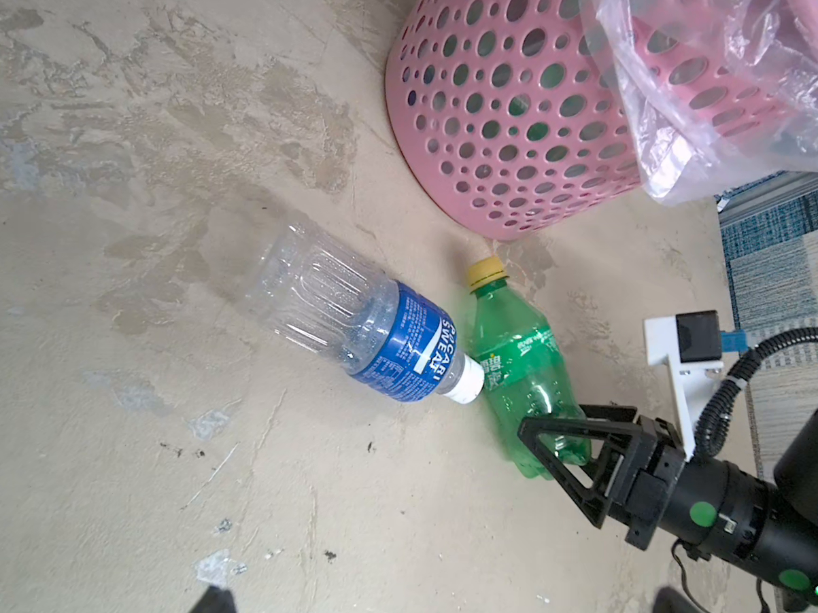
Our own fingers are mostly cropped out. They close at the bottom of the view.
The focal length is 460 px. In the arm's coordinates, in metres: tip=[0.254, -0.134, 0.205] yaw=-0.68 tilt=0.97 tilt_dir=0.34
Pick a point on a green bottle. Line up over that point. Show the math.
Green bottle: at (512, 342)
Spot straight below the gripper: (216, 549)
Offset right in the picture ≈ 0.167 m
Offset up in the picture ≈ 0.123 m
Picture right, in the arm's axes = (cos(yaw), sin(yaw)) = (cos(-0.68), sin(-0.68)) = (0.778, -0.629)
Picture up, in the arm's axes = (-sin(yaw), cos(yaw)) = (0.629, 0.778)
Move = offset right · picture right + offset up · picture up = 0.167 · (0.778, -0.629) + 0.123 · (0.629, 0.778) = (0.207, -0.009) m
Target = tip + move = (0.254, -0.134) + (0.207, -0.009) = (0.461, -0.143) m
Distance to move = √(0.207² + (-0.009)²) = 0.207 m
Already lined up (within 0.02 m)? 0.207 ≥ 0.02, so no
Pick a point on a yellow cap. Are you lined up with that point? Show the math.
Yellow cap: at (485, 272)
Spot straight below the gripper: (216, 549)
Offset right in the picture ≈ 0.156 m
Offset up in the picture ≈ 0.179 m
Picture right, in the arm's axes = (cos(yaw), sin(yaw)) = (cos(-0.68), sin(-0.68)) = (0.778, -0.629)
Picture up, in the arm's axes = (-sin(yaw), cos(yaw)) = (0.629, 0.778)
Move = offset right · picture right + offset up · picture up = 0.156 · (0.778, -0.629) + 0.179 · (0.629, 0.778) = (0.234, 0.041) m
Target = tip + move = (0.254, -0.134) + (0.234, 0.041) = (0.488, -0.093) m
Distance to move = √(0.234² + 0.041²) = 0.238 m
Lined up (within 0.02 m)? 0.238 ≥ 0.02, so no
